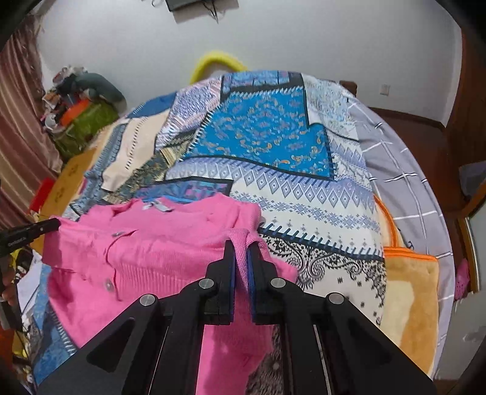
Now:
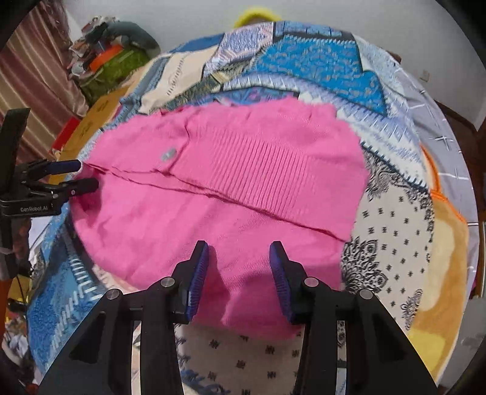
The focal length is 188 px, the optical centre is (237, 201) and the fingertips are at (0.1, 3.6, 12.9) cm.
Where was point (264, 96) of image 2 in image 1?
[199, 191]
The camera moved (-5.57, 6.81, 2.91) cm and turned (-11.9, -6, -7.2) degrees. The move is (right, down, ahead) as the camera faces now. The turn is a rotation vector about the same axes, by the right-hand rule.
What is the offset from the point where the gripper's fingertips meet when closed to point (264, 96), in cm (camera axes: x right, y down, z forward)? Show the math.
Match in image 1: (199, 191)
Lens distortion: too large to triangulate
Depth by eye ≈ 21.8 cm
Right of the camera ≈ 3.5 cm
Down from the camera ≈ -13.8 cm
Offset = (right, down, depth) - fingertips = (3.5, -13.8, 21.8) - (0.1, 3.6, 12.9) = (3.4, -17.4, 8.9) cm
Is that point where the fingertips would close? no
